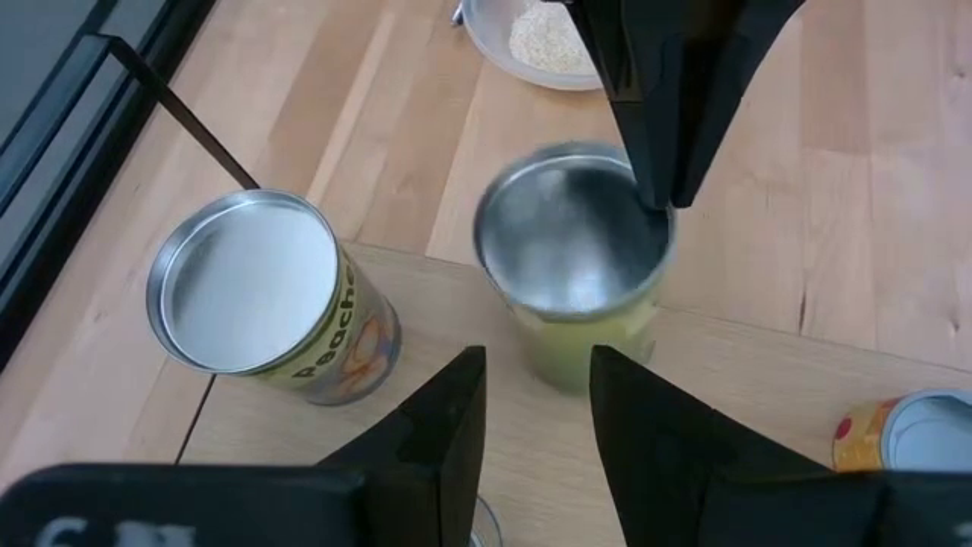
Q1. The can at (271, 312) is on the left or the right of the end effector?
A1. Left, I think.

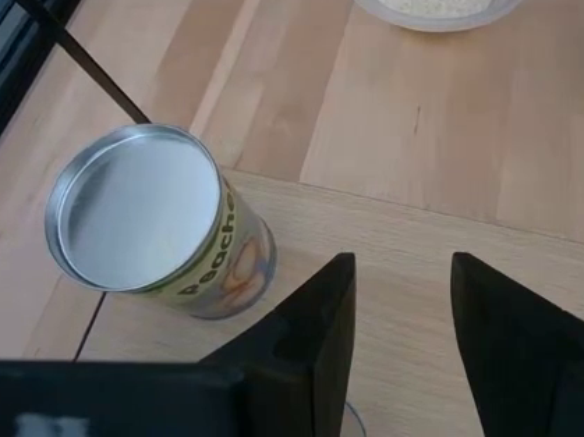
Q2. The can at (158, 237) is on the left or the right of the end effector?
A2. Left, I think.

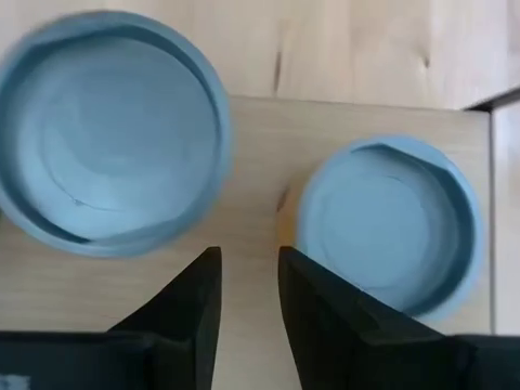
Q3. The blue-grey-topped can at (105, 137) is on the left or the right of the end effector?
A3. Left, I think.

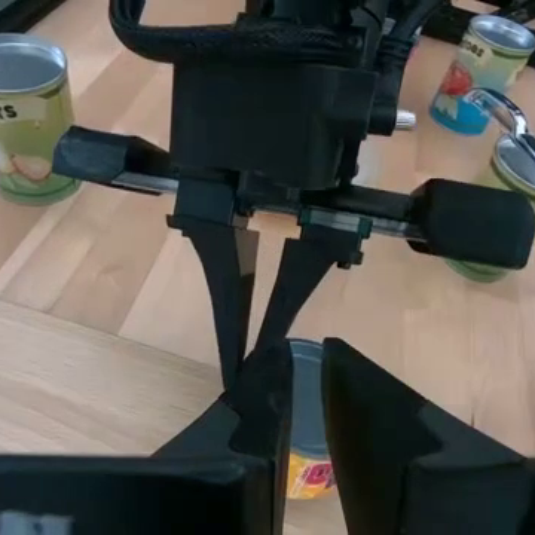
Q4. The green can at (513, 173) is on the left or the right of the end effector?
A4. Right, I think.

